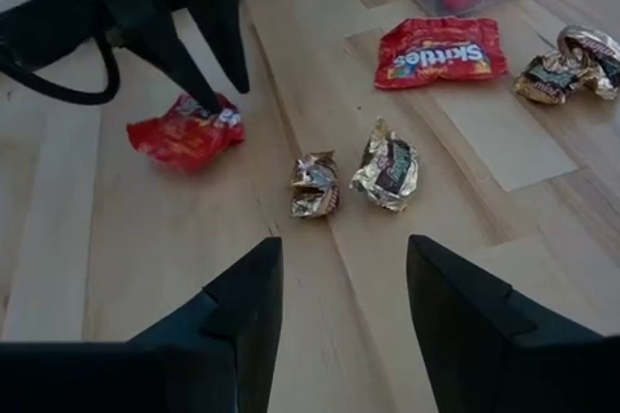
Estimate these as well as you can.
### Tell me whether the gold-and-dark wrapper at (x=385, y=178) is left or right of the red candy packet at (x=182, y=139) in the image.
right

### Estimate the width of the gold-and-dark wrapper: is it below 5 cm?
yes

